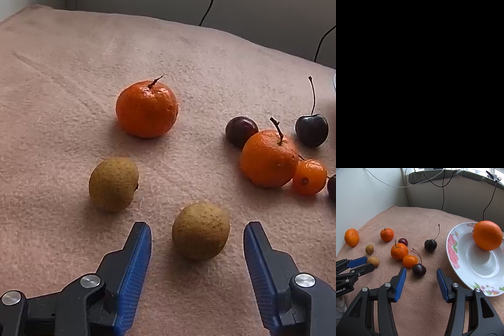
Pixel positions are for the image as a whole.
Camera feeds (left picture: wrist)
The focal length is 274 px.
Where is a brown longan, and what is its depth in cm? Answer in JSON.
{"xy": [200, 230], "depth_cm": 11.8}
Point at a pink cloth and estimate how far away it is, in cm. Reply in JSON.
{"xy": [25, 77], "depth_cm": 19.4}
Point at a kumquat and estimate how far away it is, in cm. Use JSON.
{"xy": [309, 177], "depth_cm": 16.7}
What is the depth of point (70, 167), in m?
0.148
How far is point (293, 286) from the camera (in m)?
0.073
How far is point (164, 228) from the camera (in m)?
0.136
